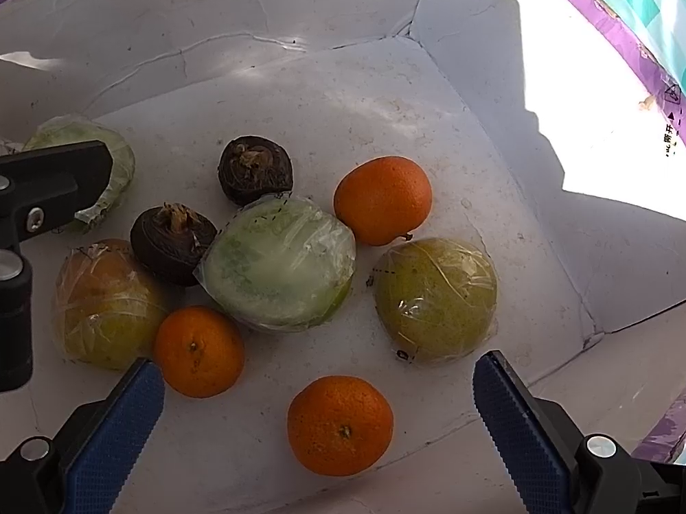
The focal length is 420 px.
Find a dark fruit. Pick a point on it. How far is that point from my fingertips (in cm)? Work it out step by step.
Where the fingertips would meet: at (325, 365), depth ≈ 12.9 cm
Dark fruit: at (255, 166), depth ≈ 19.7 cm
Forward = object depth − fingertip depth = 19.7 − 12.9 = 6.8 cm
Right of the fingertips ≈ -3.3 cm
Down from the fingertips ≈ -7.5 cm
Straight-line distance = √(forward² + right² + down²) = √(6.8² + (-3.3)² + (-7.5)²) = 10.6 cm
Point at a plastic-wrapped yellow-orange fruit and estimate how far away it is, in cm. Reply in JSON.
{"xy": [110, 309], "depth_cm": 15.5}
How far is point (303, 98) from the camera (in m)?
0.245
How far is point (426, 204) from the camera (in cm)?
18.4
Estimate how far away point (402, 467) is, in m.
0.161
